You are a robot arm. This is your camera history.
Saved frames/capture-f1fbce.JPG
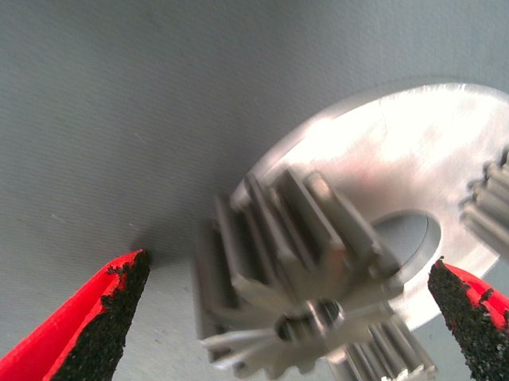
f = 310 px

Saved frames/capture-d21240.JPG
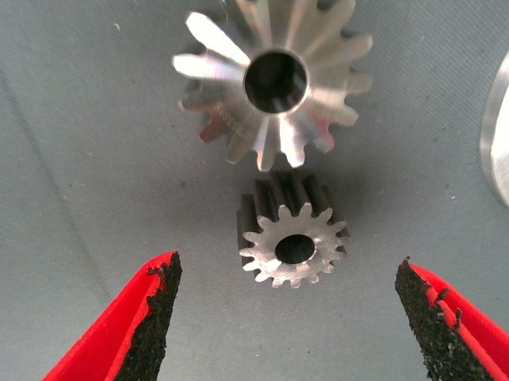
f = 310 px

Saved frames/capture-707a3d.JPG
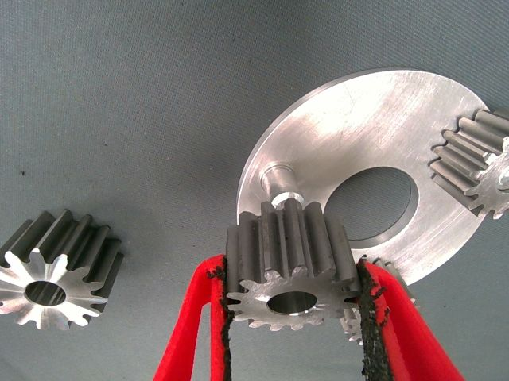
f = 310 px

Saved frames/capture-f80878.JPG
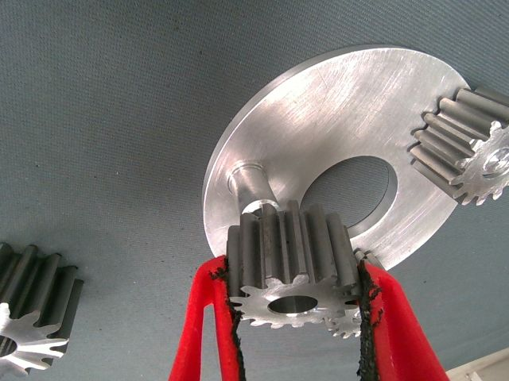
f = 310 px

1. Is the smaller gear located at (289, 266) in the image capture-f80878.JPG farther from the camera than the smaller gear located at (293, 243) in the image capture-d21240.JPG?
No.
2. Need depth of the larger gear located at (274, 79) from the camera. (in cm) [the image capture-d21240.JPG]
10.8 centimetres.
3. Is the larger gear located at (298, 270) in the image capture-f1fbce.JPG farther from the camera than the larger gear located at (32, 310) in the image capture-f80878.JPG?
No.
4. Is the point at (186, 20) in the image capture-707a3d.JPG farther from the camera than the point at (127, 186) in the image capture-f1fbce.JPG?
Yes.
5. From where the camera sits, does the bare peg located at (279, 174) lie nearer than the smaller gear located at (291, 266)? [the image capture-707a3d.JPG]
No.
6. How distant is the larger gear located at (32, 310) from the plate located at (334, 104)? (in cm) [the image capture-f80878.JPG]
13.4 centimetres.
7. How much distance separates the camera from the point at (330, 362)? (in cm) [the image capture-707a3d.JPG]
24.7 centimetres.
